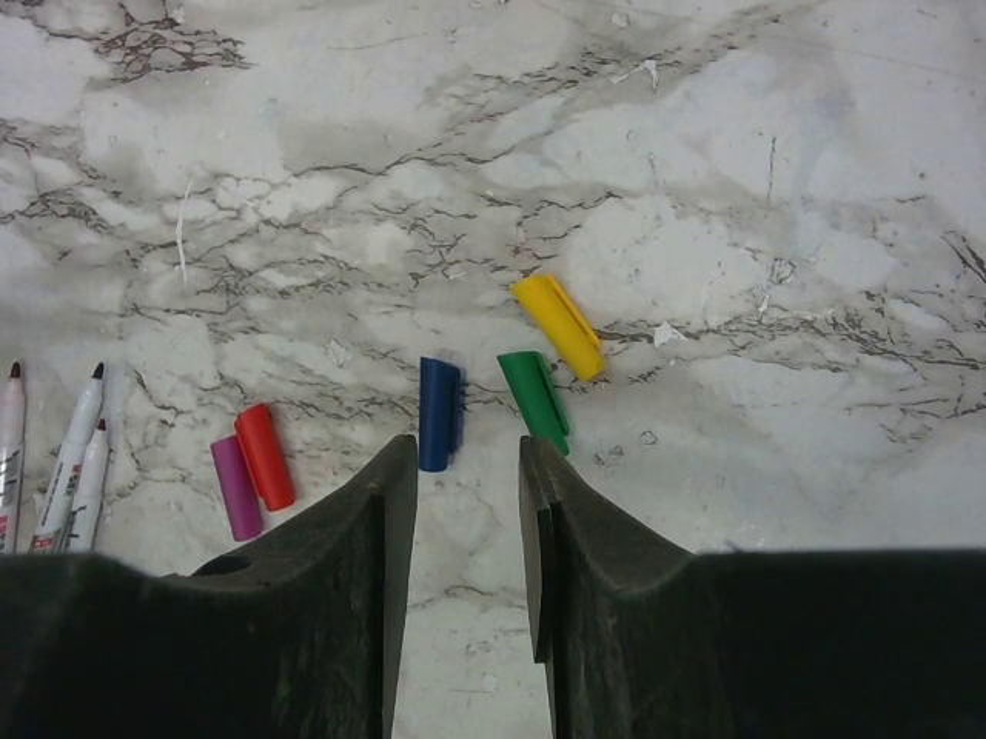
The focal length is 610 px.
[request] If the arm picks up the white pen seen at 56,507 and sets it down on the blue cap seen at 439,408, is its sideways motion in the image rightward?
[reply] yes
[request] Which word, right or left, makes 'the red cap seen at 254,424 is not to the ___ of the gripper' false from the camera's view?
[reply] left
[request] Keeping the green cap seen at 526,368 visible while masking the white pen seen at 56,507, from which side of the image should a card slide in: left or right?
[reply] left
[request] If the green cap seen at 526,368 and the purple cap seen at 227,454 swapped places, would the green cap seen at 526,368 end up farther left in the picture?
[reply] yes
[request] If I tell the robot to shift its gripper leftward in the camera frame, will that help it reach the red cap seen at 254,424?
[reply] yes
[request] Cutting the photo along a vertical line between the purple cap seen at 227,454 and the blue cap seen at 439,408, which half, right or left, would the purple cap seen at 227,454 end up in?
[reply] left
